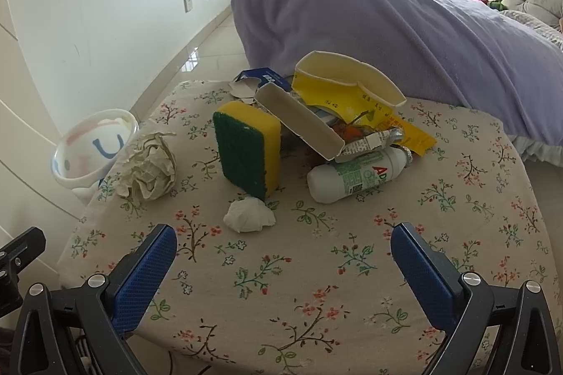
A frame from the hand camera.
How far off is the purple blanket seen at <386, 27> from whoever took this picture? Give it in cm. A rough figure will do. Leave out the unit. 34
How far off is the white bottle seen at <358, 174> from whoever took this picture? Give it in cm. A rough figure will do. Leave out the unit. 24
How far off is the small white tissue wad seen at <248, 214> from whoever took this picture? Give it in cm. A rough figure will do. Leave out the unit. 23
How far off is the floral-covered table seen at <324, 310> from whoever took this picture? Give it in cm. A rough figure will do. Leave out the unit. 18
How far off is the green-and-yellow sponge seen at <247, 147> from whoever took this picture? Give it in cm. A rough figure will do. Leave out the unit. 22
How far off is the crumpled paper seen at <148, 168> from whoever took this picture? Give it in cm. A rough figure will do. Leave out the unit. 24
